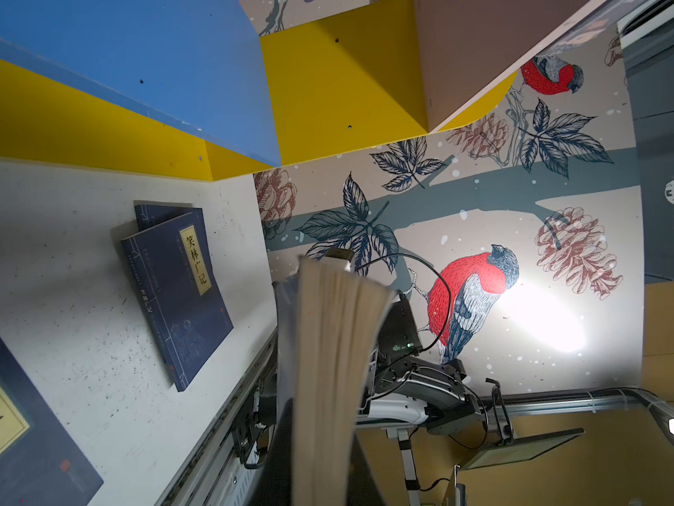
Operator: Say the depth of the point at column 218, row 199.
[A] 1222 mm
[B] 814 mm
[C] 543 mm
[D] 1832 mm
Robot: C
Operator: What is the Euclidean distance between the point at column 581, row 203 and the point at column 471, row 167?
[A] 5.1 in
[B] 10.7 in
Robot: B
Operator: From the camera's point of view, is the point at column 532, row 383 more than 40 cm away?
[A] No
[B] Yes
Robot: B
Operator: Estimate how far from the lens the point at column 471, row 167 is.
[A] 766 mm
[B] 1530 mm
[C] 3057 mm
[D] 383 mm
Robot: A
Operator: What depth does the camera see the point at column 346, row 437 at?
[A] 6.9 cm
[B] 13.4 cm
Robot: A
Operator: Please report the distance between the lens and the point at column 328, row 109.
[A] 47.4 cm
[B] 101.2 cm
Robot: A
